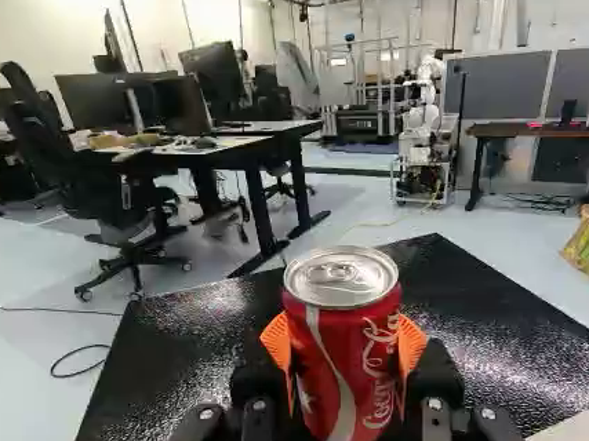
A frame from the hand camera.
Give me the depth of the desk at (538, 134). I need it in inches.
It's about 91.5 in away.
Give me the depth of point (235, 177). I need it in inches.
It's about 174.8 in away.
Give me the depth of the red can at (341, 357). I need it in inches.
It's about 5.9 in away.
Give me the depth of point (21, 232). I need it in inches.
It's about 136.6 in away.
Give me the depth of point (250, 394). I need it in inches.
It's about 5.0 in away.
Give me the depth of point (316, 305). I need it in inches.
It's about 5.7 in away.
